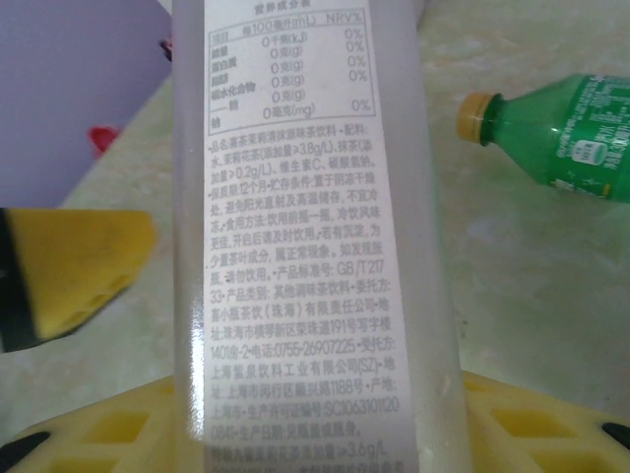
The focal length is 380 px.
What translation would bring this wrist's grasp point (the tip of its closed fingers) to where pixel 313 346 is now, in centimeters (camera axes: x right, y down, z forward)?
(-0.2, -2.0, -3.3)

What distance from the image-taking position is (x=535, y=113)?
8.02 inches

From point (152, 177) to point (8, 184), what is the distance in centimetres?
23.9

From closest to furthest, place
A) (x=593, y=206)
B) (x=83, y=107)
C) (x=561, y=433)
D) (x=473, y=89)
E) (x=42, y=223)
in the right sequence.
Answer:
(x=561, y=433)
(x=42, y=223)
(x=593, y=206)
(x=473, y=89)
(x=83, y=107)

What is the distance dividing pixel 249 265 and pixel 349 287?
17 mm

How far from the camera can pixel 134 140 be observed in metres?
0.486

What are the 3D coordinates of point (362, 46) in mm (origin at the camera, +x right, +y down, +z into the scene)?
(8, -35, 71)

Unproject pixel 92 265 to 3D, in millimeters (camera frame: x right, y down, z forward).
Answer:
(-92, 12, 156)

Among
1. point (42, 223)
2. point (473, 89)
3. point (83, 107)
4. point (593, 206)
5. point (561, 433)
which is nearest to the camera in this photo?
point (561, 433)

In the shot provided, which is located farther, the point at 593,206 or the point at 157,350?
the point at 157,350

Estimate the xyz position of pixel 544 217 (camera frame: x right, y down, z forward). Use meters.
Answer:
(0.137, -0.012, 0.230)

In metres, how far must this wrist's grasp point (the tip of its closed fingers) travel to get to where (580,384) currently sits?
0.162

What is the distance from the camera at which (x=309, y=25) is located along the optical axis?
0.072 meters

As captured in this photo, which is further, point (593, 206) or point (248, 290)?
point (593, 206)

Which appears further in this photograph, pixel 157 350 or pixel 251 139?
pixel 157 350

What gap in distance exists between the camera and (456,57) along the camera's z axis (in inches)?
12.56

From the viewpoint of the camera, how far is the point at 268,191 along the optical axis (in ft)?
0.213

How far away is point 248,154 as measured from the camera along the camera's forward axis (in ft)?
0.221

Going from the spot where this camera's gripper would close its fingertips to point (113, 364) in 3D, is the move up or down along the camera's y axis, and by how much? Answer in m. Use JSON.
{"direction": "down", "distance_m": 0.072}

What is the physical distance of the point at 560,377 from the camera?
19.1cm

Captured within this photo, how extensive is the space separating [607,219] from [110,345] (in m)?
0.383

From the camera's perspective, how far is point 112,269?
0.516 ft

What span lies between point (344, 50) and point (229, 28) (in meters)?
0.023

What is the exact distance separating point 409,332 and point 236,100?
0.051m

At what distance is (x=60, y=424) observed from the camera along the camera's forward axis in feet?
0.209

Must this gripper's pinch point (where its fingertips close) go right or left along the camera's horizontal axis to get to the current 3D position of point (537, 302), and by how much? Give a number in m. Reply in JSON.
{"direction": "right", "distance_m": 0.120}
